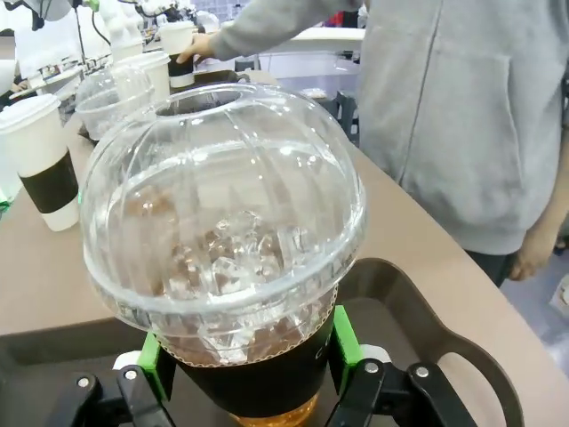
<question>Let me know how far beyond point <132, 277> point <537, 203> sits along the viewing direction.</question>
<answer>10.8 inches.</answer>
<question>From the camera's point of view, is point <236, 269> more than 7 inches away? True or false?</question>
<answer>False.</answer>
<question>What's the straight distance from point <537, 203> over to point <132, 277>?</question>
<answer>18.8 inches.</answer>
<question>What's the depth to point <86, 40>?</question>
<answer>75.3 inches.</answer>
